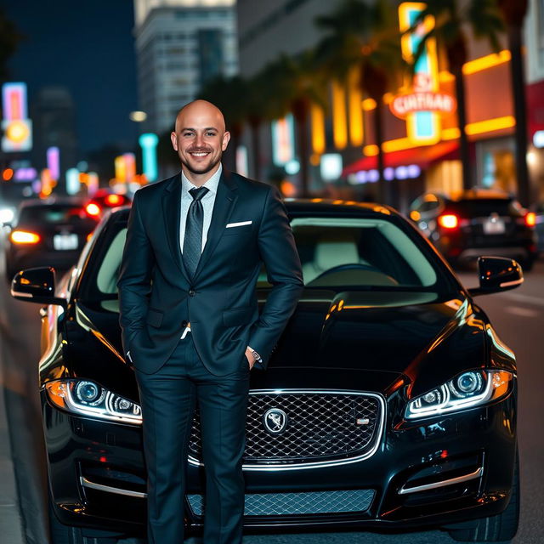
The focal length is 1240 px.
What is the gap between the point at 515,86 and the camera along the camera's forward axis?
107 ft

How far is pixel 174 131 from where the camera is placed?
396 cm

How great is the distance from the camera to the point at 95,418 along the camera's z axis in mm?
4441

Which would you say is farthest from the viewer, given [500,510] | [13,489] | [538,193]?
[538,193]

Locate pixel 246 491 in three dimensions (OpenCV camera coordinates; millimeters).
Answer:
(-88, 770, 4352)

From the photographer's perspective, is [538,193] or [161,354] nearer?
[161,354]

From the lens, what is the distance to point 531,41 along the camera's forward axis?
44438 millimetres

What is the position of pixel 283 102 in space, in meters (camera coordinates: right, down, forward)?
(0.67, -9.93, 72.69)

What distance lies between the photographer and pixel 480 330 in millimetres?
5016

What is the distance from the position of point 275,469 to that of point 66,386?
2.79ft

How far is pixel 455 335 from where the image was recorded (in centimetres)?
489

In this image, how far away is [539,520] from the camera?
5.35m

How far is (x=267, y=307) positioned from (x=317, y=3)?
241 feet

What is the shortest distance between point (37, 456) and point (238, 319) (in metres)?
3.44

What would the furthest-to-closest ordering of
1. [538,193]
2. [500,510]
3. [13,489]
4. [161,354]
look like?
[538,193] → [13,489] → [500,510] → [161,354]

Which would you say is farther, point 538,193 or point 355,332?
point 538,193

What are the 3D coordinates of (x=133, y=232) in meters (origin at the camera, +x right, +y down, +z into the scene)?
(-0.45, -0.13, 4.00)

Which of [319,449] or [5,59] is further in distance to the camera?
[5,59]

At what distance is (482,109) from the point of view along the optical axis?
158ft

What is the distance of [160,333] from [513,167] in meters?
43.6

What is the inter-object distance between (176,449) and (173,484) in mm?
121

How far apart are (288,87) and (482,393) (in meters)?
67.9

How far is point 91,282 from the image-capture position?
5.82 meters
